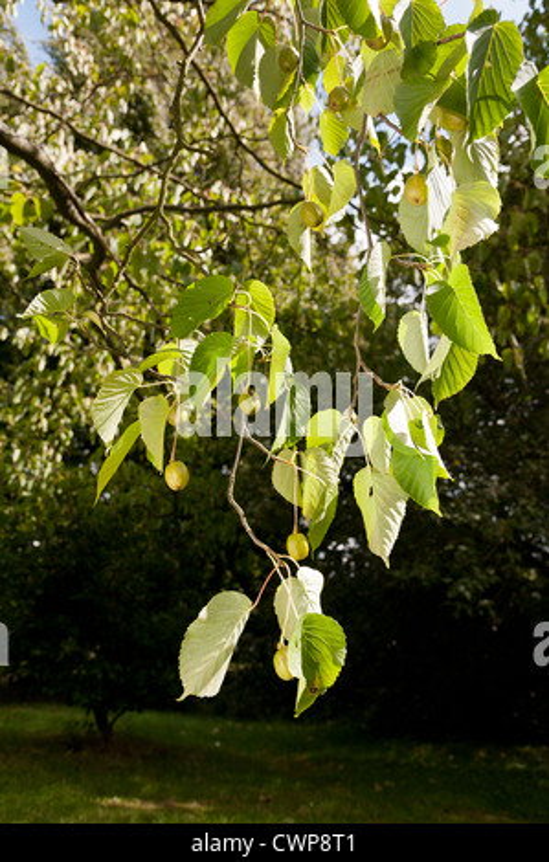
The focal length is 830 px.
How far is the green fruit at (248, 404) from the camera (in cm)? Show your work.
Endpoints: (242, 393), (254, 414)
Real span ≈ 2.2 cm
Span in pixels = √((254 - 242)² + (414 - 393)²) = 24 px
Depth = focal length × real span / span in pixels = 830 × 2.2 / 24 = 76.1 cm
